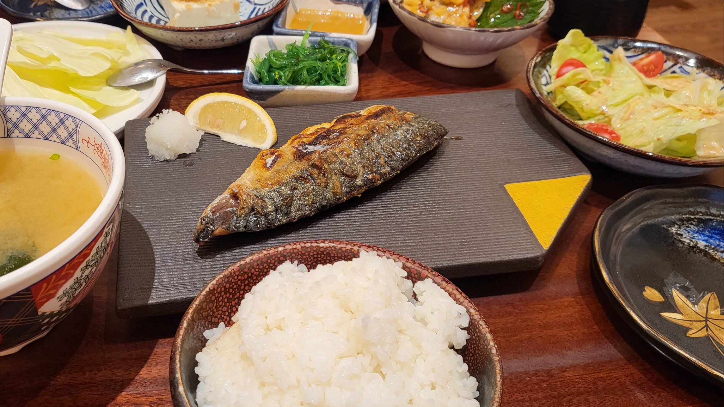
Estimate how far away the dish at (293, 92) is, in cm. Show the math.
Opposite edges: (243, 76), (358, 75)
Real span across the view ≈ 8.8 cm
Span in the image = √((358 - 243)² + (76 - 75)²) = 115 px
Focal length ≈ 650 px
Depth = focal length × real span / span in the image = 650 × 8.8 / 115 = 49.7 cm
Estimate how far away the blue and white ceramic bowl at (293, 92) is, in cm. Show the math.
Opposite edges: (244, 71), (358, 71)
Real span across the view ≈ 8.6 cm
Span in the image = 358 - 244 = 114 px
Depth = focal length × real span / span in the image = 650 × 8.6 / 114 = 49.0 cm
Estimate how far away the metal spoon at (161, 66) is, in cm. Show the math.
Opposite edges: (108, 84), (243, 69)
Real span across the view ≈ 10.0 cm
Span in the image = √((243 - 108)² + (84 - 69)²) = 136 px
Depth = focal length × real span / span in the image = 650 × 10.0 / 136 = 47.8 cm
